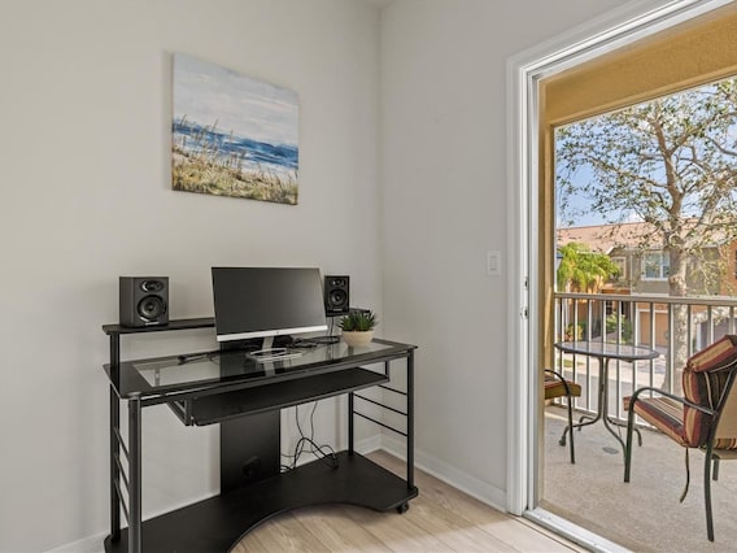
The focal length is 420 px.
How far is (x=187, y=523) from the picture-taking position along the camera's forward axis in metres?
1.80

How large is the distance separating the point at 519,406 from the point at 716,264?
1089 millimetres

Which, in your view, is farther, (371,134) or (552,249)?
(371,134)

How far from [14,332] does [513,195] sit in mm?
2079

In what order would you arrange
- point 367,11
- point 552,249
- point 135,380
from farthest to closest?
point 367,11 > point 552,249 > point 135,380

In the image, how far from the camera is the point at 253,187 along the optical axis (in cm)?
215

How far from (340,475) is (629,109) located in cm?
241

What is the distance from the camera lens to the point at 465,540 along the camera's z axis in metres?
1.75

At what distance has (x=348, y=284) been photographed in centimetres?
238

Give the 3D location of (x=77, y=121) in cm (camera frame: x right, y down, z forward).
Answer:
(-116, -62, 172)

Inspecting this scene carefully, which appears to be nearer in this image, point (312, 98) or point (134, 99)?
point (134, 99)

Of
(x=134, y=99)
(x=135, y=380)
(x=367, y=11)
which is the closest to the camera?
(x=135, y=380)

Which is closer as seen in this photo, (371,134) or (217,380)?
(217,380)

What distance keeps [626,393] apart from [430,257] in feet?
4.46

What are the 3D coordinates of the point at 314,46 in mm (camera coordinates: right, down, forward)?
(-302, -1305, 2393)

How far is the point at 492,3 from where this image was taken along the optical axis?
199cm

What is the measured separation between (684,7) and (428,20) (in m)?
1.28

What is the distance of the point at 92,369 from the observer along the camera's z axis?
1.76m

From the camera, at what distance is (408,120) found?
8.12 feet

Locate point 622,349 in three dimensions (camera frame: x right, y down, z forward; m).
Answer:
(1.39, 0.40, 2.24)

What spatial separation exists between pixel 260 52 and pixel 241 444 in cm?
198

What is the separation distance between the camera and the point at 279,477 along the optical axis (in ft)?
7.12

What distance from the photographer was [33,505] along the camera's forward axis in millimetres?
1633
